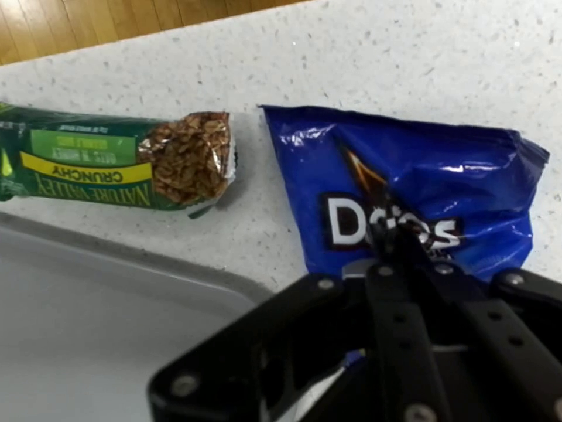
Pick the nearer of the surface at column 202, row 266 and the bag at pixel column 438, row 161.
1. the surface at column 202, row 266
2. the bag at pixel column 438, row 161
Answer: 2
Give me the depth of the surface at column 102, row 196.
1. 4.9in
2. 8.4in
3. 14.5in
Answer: 2
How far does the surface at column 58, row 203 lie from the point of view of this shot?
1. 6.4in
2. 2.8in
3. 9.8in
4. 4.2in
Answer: 3
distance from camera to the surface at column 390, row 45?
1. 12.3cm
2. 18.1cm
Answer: 2
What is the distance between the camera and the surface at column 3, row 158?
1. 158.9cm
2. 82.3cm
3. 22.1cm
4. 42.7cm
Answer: 3
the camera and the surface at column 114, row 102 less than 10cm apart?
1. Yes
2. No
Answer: 2
